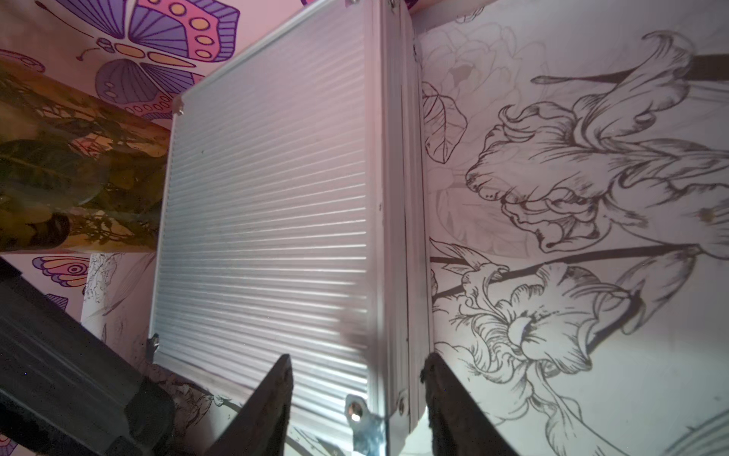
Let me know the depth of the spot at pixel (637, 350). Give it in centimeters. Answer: 11 cm
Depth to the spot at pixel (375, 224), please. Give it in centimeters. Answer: 11 cm
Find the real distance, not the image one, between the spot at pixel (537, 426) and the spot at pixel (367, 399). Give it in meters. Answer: 0.09 m
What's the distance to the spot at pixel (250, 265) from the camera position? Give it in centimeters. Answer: 15 cm
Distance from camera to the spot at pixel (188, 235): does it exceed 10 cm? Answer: Yes
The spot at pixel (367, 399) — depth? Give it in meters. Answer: 0.10 m
